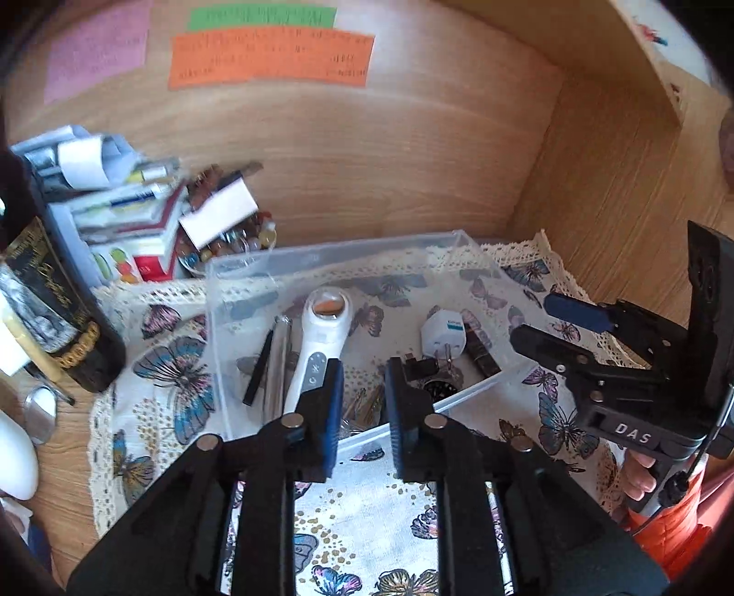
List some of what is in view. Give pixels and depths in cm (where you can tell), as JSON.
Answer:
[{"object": "butterfly-print cloth", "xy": [367, 513], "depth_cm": 15.3}, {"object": "white plug adapter", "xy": [442, 332], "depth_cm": 23.6}, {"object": "thin black stick", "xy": [257, 372], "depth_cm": 20.8}, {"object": "clear plastic bin", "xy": [348, 256]}, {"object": "tabletop", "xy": [60, 458]}]

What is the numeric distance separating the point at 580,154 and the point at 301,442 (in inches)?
19.00

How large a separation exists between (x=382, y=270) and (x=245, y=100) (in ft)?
0.819

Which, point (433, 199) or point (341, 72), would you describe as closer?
point (341, 72)

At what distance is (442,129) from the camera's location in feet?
1.022

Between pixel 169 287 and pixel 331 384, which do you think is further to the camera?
pixel 169 287

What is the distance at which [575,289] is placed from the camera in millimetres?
342

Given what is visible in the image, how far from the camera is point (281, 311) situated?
10.46 inches

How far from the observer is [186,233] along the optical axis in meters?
0.222

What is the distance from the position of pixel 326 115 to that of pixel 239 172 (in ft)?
0.378

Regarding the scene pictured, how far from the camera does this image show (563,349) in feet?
0.423

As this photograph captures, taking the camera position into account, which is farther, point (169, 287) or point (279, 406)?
point (169, 287)

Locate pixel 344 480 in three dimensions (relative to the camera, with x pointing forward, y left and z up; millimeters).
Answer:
(168, 17, -131)

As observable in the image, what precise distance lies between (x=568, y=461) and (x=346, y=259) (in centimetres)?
31.9

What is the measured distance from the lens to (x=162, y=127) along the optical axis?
0.195 metres

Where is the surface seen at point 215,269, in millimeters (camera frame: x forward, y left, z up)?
(201, 122, 21)

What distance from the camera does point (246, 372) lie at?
0.695ft

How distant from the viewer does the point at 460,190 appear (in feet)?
1.294
